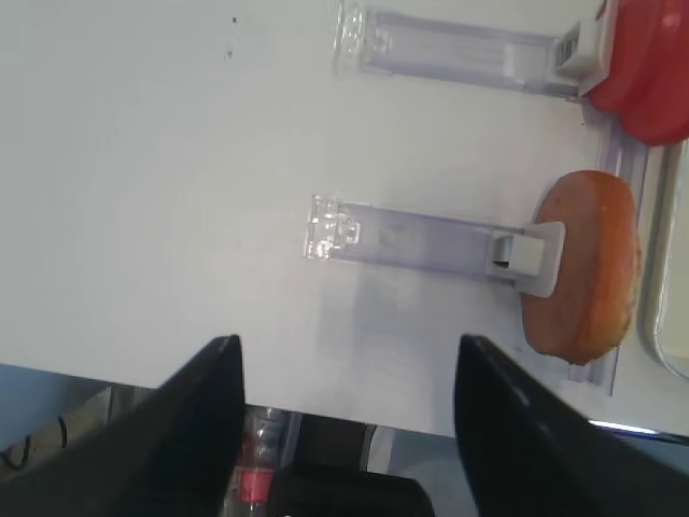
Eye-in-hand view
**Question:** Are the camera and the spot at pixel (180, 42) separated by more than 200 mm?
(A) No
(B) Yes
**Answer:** (B) Yes

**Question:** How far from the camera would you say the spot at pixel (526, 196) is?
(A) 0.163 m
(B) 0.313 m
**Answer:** (B) 0.313 m

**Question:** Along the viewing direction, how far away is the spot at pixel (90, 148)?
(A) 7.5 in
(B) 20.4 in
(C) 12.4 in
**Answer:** (C) 12.4 in

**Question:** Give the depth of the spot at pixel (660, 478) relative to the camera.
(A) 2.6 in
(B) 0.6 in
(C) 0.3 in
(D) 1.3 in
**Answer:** (A) 2.6 in

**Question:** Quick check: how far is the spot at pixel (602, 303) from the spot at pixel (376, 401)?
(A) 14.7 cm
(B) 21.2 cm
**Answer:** (A) 14.7 cm

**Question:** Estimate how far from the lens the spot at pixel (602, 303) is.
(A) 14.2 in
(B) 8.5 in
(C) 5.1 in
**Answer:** (B) 8.5 in

